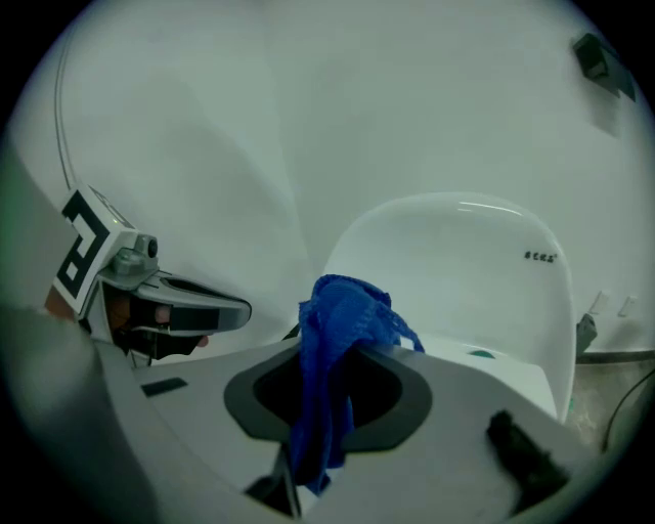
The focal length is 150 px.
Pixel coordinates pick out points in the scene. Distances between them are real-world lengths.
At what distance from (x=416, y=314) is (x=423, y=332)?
2.9 cm

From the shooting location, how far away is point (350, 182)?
18.97 inches

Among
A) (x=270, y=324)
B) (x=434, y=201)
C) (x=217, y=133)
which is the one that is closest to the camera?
(x=434, y=201)

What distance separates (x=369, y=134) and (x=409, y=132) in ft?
0.37

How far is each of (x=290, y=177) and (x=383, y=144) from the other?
0.39 meters

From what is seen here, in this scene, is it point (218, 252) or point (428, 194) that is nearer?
point (428, 194)

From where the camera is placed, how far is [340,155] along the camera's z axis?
0.45 m

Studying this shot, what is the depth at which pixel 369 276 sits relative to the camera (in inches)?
8.79

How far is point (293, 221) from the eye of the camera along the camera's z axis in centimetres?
66.2

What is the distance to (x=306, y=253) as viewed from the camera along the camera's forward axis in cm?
76.3

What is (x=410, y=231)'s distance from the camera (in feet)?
0.62

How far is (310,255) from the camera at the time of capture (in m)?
0.76

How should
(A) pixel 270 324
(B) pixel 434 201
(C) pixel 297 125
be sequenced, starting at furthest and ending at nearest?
(A) pixel 270 324 → (C) pixel 297 125 → (B) pixel 434 201

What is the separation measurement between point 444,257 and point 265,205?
0.57m

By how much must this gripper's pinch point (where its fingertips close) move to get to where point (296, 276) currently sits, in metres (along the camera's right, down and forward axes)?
(-0.154, 0.029, 0.625)

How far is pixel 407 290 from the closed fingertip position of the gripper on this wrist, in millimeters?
153

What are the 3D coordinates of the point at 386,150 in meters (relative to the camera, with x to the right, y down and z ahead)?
(0.160, -0.309, 0.371)

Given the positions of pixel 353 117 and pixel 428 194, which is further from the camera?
pixel 353 117

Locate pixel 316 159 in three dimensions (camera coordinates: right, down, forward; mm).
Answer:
(-47, -364, 501)

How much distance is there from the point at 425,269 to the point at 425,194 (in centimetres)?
10.0

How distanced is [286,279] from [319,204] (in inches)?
14.19

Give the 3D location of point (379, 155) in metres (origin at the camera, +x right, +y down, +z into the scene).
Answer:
(0.144, -0.305, 0.388)

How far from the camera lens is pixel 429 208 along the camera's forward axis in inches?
6.76

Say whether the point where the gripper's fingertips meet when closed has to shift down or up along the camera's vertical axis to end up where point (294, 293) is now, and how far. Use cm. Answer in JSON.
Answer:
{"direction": "down", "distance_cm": 11.1}

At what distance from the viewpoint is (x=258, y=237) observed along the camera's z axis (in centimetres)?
54.0

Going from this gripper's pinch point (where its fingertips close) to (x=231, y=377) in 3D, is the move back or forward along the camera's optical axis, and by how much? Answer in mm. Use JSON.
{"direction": "back", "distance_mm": 59}

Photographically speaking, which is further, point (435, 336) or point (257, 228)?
point (257, 228)
